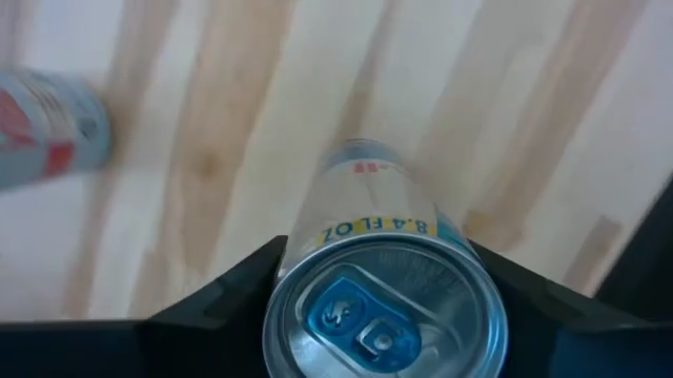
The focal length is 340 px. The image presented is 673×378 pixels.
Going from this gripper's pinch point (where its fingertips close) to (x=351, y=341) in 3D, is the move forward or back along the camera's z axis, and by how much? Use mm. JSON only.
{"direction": "back", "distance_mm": 38}

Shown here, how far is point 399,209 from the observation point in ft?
0.26

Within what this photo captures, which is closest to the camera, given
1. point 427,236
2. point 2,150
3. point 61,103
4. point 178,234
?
point 427,236

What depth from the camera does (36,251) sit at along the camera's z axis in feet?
0.70

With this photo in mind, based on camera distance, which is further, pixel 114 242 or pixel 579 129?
pixel 114 242

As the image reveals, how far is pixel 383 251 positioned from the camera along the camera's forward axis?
68 millimetres

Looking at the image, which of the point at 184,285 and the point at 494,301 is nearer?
the point at 494,301

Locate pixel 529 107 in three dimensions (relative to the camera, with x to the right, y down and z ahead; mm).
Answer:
(105, -47, 187)

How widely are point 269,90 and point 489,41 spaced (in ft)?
0.40

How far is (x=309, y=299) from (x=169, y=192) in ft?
0.54

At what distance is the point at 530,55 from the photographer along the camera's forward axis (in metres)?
0.18

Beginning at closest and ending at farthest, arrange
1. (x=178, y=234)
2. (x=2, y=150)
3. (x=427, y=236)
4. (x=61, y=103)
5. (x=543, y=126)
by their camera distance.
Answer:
(x=427, y=236), (x=2, y=150), (x=61, y=103), (x=543, y=126), (x=178, y=234)

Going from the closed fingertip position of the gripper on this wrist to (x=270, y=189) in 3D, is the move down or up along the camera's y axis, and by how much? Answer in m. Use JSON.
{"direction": "up", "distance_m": 0.021}

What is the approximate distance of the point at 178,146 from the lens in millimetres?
196

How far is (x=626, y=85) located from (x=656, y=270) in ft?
0.38

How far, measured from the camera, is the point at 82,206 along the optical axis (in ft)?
0.68

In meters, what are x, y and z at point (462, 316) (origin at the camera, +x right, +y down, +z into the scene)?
(0.026, 0.027, 0.072)

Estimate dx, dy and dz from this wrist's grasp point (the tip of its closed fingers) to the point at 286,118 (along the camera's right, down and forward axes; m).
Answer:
(-0.040, -0.061, 0.081)

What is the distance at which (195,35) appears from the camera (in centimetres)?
18.1

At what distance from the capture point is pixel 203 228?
208mm

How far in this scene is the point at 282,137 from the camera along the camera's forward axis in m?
0.19

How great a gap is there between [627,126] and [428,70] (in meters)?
0.12

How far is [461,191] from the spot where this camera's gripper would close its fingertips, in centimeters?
11.1

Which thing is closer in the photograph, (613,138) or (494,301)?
(494,301)

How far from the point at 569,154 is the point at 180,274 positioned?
245mm

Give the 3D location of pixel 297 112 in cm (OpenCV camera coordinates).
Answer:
(-2.4, -4.4, 19.0)

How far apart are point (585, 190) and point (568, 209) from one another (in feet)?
0.05
